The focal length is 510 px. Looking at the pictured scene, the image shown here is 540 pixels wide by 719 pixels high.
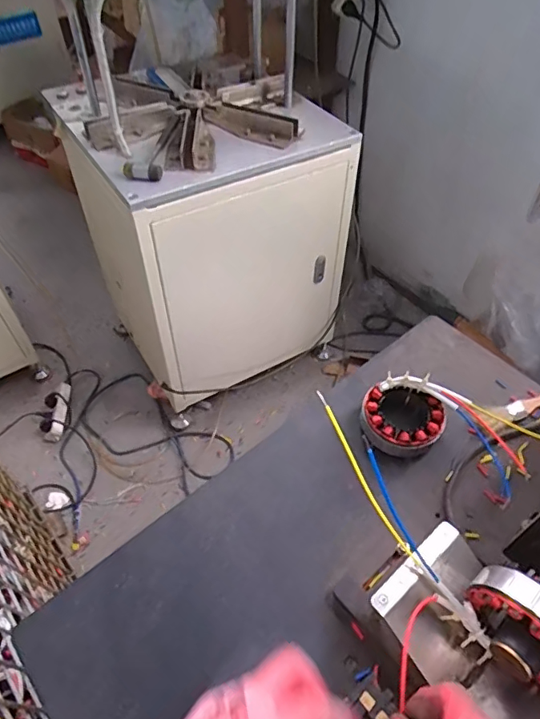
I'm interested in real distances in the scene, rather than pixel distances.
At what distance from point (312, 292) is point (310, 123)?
42.9 centimetres

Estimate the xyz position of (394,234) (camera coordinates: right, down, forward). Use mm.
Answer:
(442, -442, 1801)

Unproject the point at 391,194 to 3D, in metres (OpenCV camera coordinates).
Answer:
(0.415, -0.565, 1.736)

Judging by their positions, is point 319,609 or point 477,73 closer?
point 319,609

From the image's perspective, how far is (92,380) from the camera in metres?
1.602

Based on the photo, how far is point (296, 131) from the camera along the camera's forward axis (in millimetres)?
1059

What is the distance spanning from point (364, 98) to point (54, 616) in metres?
1.609

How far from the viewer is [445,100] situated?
1.486 metres

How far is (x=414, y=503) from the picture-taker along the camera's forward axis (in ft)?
1.697

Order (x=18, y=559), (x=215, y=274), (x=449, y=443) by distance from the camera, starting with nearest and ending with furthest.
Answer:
(x=449, y=443)
(x=18, y=559)
(x=215, y=274)

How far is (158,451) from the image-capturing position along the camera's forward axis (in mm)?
1428

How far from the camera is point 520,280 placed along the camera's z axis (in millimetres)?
1223

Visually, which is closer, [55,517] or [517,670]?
[517,670]

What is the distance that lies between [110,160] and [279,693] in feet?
3.309

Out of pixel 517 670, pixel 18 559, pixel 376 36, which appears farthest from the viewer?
pixel 376 36

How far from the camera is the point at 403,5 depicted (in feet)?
4.422

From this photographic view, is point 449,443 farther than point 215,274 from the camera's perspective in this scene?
No

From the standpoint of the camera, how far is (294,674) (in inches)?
12.79

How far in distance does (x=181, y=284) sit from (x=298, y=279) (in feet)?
1.096

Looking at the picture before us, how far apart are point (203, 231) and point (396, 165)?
3.022 ft

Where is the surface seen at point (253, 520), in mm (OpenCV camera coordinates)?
(-16, 158, 501)

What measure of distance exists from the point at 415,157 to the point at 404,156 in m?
0.036

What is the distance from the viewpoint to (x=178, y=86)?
1194 mm
